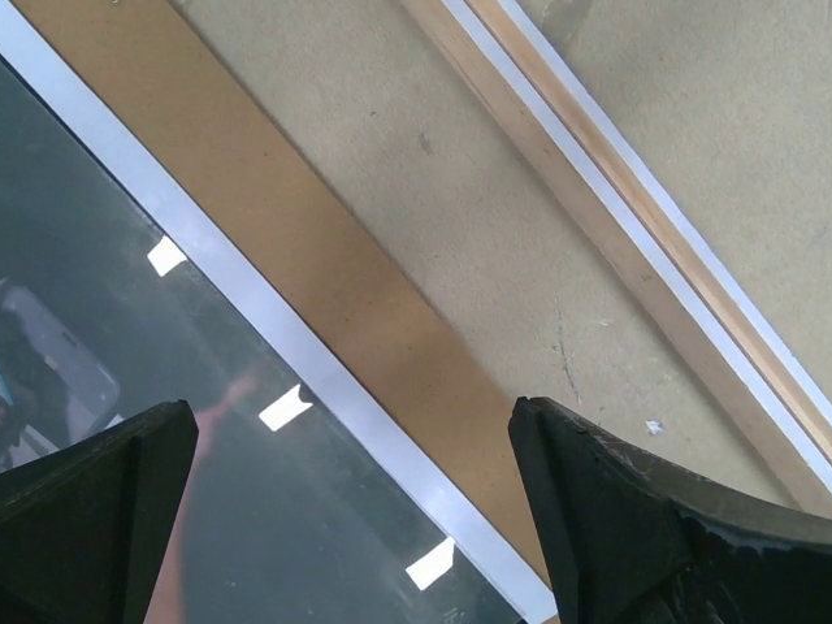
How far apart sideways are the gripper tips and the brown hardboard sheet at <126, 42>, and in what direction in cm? left 8.8 cm
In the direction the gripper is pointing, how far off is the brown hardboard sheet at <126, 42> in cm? 13.3 cm
